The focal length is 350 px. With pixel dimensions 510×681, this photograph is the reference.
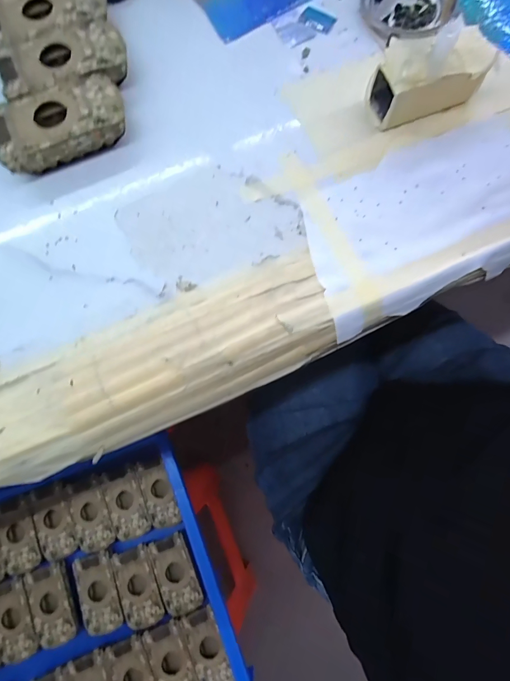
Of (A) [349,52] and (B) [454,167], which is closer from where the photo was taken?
(B) [454,167]

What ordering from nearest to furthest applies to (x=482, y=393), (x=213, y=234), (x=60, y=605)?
(x=213, y=234) → (x=482, y=393) → (x=60, y=605)

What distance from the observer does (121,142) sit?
0.939 feet

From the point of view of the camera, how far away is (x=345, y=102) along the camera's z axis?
11.50 inches

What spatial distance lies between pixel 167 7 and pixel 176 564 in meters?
0.612

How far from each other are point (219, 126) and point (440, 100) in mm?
171

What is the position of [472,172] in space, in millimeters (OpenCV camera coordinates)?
(166, -127, 270)

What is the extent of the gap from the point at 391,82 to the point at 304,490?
35.7 centimetres

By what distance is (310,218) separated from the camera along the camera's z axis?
26.3 centimetres

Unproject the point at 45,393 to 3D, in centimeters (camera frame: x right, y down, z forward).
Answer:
(-14.2, 3.7, 23.3)

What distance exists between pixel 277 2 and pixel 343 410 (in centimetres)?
37.9

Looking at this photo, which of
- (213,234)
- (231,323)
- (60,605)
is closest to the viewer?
(231,323)

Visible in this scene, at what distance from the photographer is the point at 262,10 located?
12.41 inches

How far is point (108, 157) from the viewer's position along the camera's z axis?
0.929 ft

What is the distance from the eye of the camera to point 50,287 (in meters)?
0.258

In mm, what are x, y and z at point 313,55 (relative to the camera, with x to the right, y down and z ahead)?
(49, -235, 302)

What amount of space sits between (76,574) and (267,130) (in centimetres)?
56.5

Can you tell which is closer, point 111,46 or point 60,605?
point 111,46

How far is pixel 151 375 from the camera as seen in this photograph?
0.755 feet

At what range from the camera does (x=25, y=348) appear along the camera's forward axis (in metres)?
0.245

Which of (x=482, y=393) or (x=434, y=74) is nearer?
(x=434, y=74)

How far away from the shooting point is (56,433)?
8.90 inches

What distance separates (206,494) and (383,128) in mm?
793
